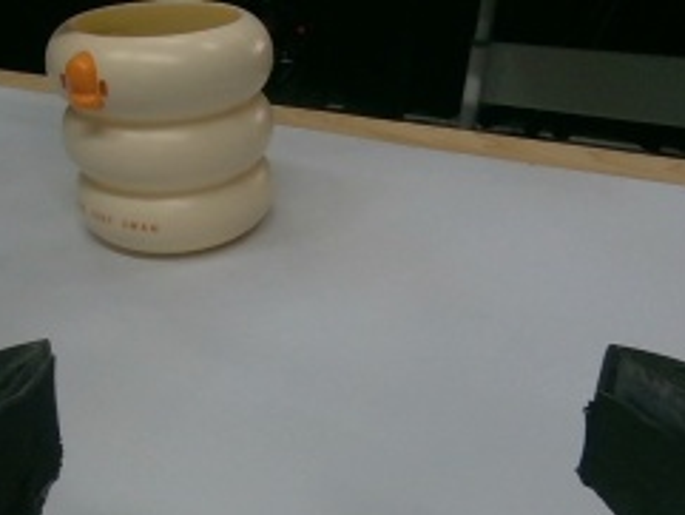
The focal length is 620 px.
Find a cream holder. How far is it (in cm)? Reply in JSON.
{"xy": [160, 64], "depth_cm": 24.6}
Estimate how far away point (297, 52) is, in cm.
180.7
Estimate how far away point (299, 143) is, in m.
0.416
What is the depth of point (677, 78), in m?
1.382
